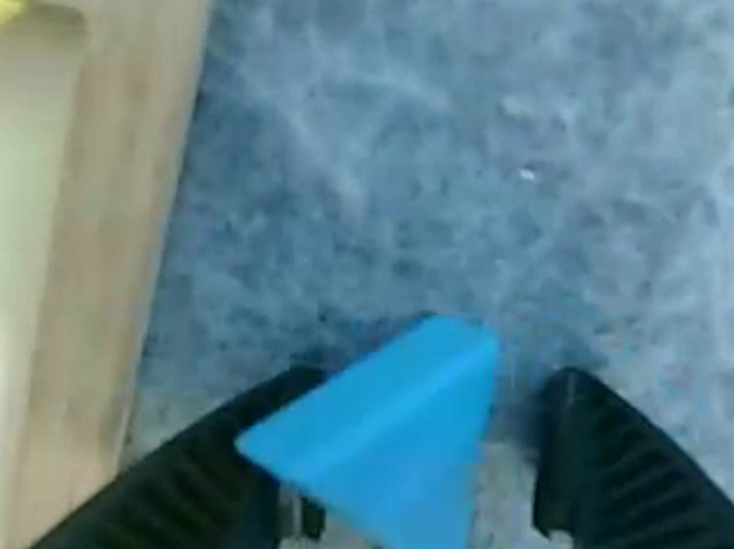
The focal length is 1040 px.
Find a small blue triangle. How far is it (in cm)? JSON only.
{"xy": [380, 445], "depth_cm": 10.0}
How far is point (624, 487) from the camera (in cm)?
9.9
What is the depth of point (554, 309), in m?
0.113
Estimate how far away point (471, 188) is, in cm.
10.8
